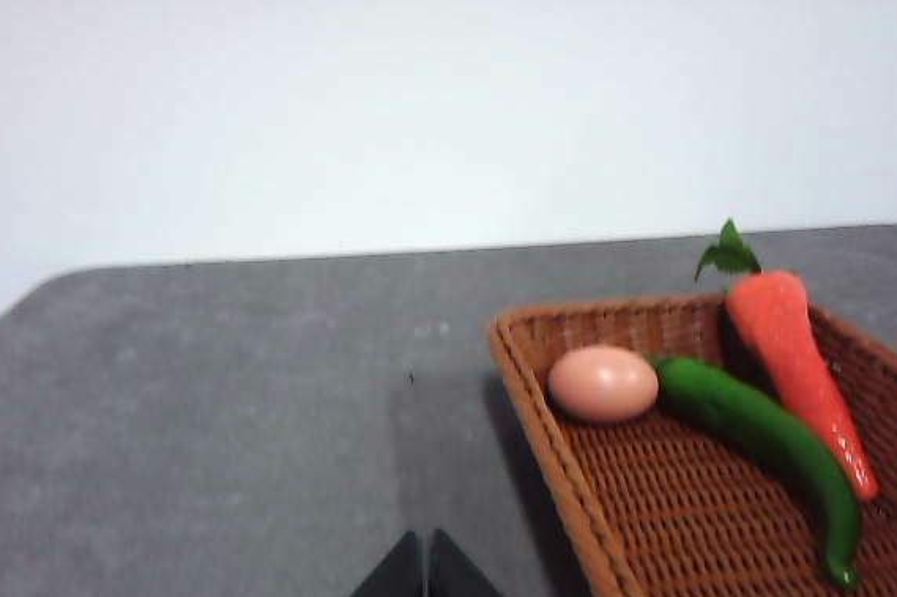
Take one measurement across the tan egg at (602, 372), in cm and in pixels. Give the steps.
Actual span: about 4.5 cm
Endpoints: (602, 344), (602, 424)
Apparent span = 424 - 344 = 80 px
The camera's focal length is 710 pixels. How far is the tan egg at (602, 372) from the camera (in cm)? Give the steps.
Distance = focal length * actual span / apparent span = 710 * 4.5 / 80 = 39.9 cm
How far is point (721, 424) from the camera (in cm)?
37.7
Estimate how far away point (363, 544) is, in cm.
34.2
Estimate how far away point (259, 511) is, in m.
0.37
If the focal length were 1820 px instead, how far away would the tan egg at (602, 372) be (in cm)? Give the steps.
Distance = focal length * actual span / apparent span = 1820 * 4.5 / 80 = 102.4 cm
